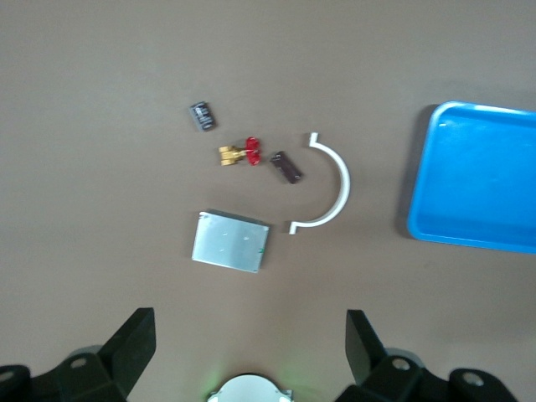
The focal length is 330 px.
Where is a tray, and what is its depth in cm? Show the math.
Location: (475, 186)
Edges: (470, 245), (487, 105)
Size in pixels = √((487 − 470)² + (245 − 105)²) = 141 px
Real size ≈ 26.4 cm
Distance = focal length × real size / size in pixels = 330 × 26.4 / 141 = 61.8 cm
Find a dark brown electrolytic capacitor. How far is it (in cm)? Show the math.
Location: (280, 159)
Edges: (274, 154), (298, 180)
Size in pixels = √((298 − 274)² + (180 − 154)²) = 35 px
Real size ≈ 6.6 cm
Distance = focal length × real size / size in pixels = 330 × 6.6 / 35 = 62.2 cm
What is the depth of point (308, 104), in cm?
60.4
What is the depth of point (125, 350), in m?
0.120
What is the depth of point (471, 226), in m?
0.656
